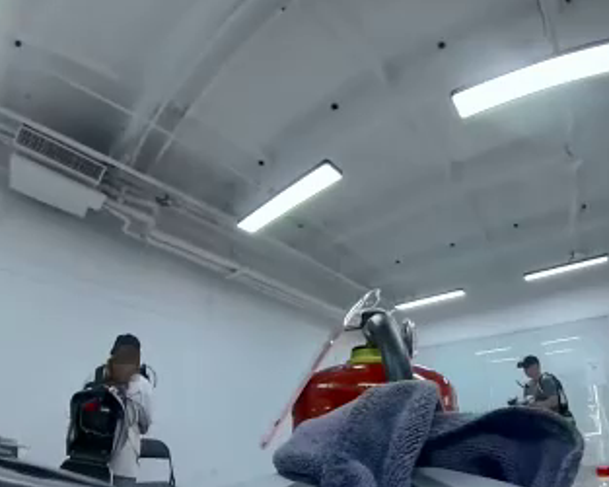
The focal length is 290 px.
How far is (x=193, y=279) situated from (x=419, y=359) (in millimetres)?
4428

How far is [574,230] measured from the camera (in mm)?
3547

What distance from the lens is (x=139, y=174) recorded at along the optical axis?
2748mm

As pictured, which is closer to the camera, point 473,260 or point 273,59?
point 273,59

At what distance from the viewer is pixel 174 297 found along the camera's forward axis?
363.0cm

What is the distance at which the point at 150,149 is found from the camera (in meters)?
3.060

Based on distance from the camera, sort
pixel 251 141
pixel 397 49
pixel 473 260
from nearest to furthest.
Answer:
pixel 397 49 → pixel 251 141 → pixel 473 260

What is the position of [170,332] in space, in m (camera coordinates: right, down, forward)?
(-1.654, 0.993, 3.421)

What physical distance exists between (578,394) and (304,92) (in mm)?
5555

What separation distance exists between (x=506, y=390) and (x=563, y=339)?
1.326 meters

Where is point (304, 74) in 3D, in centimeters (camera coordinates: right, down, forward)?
(-4.2, -149.8, 260.9)

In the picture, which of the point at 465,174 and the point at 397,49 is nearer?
the point at 397,49

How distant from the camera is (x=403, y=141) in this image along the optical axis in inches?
122.73

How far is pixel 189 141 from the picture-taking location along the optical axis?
328.6cm

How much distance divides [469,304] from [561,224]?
7.501ft

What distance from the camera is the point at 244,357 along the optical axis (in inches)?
154.56

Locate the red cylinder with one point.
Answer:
[333, 392]

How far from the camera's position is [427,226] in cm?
433.7
